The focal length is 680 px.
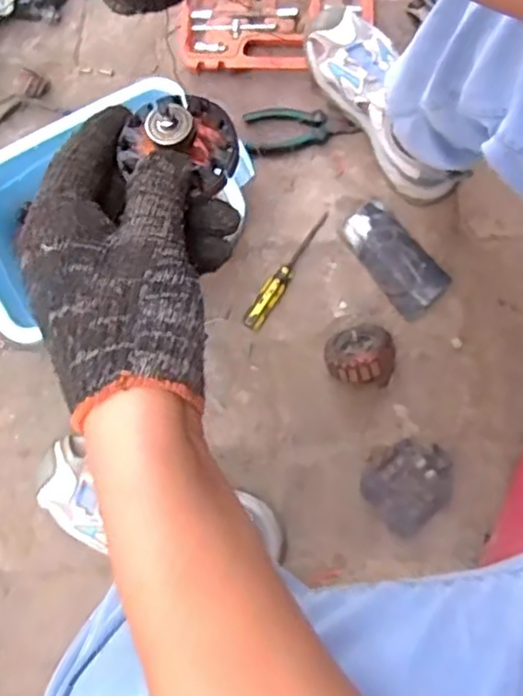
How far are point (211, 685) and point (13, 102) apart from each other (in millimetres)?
780

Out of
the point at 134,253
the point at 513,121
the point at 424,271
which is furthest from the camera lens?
the point at 424,271

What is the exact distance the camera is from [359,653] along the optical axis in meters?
0.365

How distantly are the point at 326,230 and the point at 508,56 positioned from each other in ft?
1.483

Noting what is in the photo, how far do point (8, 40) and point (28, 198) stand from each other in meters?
0.258

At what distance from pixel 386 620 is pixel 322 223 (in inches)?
20.65

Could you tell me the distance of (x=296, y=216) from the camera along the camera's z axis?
0.824 m

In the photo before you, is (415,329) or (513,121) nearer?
(513,121)

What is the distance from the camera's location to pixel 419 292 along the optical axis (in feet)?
2.645

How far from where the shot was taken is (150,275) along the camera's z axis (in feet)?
0.855

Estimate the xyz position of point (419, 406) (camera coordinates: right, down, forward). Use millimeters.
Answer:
(185, 58, 804)

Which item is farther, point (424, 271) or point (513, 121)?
point (424, 271)

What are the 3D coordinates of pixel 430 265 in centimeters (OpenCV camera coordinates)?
(20.7, -10.6, 81.0)

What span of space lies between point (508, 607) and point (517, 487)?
0.984ft

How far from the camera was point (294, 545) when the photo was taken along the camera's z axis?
0.810m

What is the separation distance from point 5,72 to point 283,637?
81.1 centimetres

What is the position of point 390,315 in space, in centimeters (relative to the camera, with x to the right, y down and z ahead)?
(15.8, -4.7, 81.9)

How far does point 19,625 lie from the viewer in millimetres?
836

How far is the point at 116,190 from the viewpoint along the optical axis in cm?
31.5

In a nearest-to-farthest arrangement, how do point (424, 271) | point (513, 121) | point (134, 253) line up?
point (134, 253) → point (513, 121) → point (424, 271)

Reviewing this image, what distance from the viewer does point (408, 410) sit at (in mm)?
804

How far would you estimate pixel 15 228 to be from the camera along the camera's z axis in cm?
77.8

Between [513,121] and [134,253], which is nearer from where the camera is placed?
[134,253]
